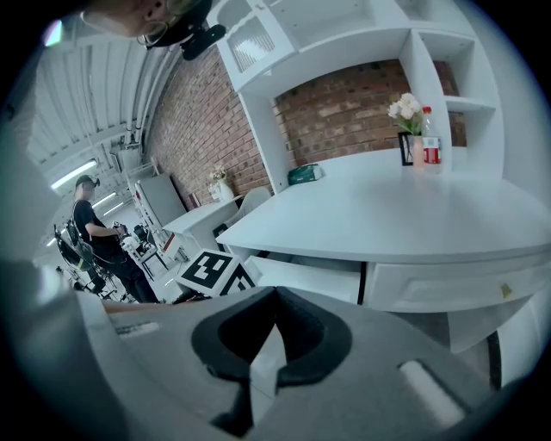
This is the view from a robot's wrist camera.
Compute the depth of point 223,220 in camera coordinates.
I'd estimate 100.6 centimeters.
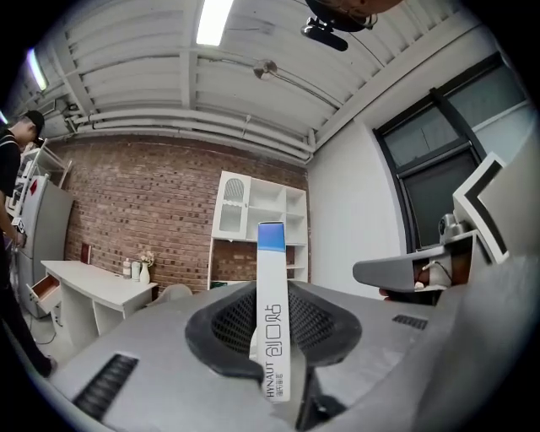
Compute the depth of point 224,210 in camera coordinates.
I'd estimate 112.5 centimeters.
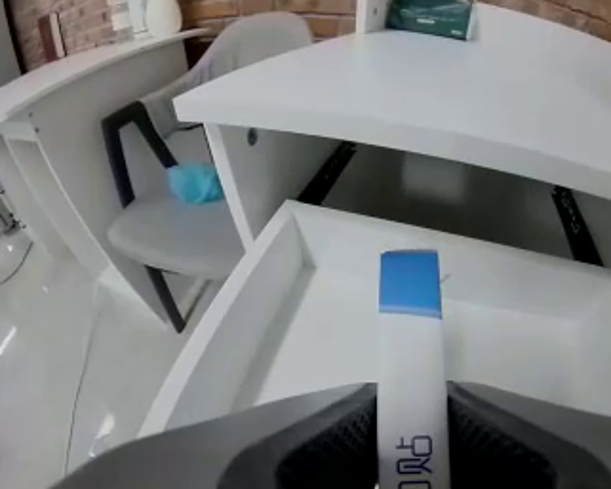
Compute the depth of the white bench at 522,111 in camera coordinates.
I'd estimate 13.5 centimeters.
